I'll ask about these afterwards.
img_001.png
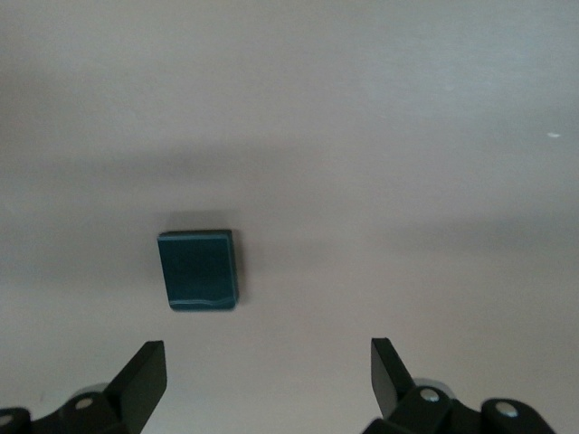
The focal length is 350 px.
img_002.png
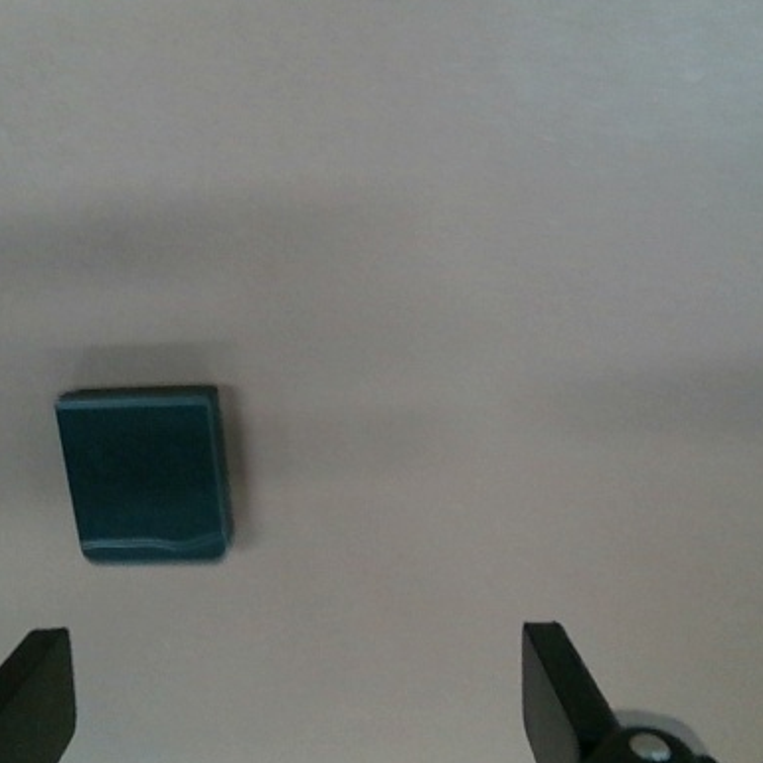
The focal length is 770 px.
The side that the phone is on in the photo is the left.
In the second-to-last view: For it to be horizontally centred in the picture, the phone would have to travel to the right.
